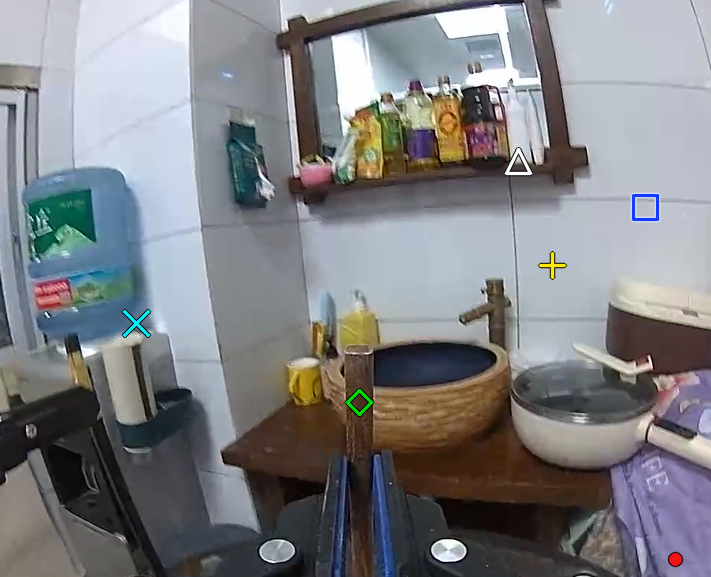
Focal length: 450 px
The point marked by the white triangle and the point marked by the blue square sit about 13 inches from each other.
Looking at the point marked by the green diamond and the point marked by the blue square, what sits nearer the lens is the point marked by the green diamond.
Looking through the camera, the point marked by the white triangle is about 37 inches away.
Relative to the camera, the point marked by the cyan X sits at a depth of 38 inches.
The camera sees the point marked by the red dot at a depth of 18 inches.
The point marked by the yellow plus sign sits 40 inches from the camera.
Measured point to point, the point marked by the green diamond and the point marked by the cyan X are 40 inches apart.
